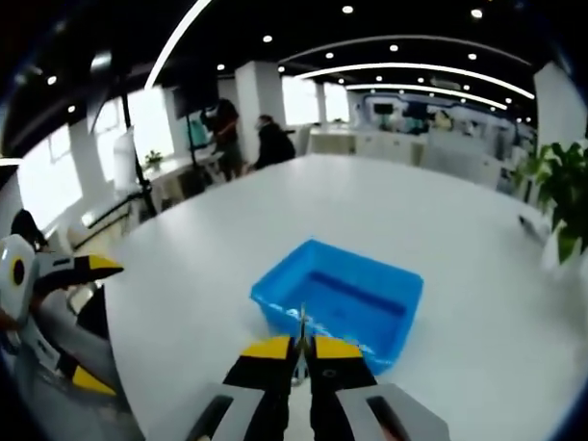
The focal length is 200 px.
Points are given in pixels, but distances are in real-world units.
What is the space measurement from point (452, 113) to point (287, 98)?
4.110 metres

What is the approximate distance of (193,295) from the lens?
0.285m

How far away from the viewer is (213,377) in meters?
0.164

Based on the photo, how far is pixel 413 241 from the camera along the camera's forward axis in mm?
347

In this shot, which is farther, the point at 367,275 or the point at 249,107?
the point at 249,107

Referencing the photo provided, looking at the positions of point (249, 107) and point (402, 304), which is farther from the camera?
point (249, 107)

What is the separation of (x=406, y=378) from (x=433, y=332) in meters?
0.073

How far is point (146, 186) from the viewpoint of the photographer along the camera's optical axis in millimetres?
691

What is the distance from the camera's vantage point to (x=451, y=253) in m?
0.295

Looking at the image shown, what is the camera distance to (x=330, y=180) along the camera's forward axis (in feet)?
2.315

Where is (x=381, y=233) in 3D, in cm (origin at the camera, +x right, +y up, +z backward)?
(17.6, -2.4, -38.3)

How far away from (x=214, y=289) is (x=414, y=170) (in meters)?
0.892

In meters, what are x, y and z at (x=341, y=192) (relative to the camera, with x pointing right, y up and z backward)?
(0.141, 0.086, -0.597)

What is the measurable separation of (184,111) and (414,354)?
208.1 centimetres

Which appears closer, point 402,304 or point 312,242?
point 402,304

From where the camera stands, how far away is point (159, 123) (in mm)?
3187

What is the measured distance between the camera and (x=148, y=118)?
2968 mm

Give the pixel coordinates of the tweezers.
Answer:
(302, 323)
